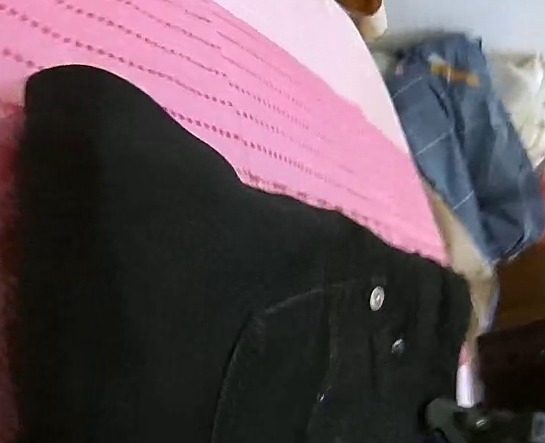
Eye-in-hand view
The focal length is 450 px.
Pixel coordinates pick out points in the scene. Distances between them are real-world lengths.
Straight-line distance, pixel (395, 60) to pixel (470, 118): 0.198 meters.
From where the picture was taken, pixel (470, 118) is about 0.855 meters away.
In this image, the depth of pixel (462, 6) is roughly 0.817 meters.
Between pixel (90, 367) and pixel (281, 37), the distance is 0.313 meters.
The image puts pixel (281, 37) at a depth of 0.343 meters.
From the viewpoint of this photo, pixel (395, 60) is 0.908 meters away.
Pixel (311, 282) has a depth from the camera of 0.158 meters.
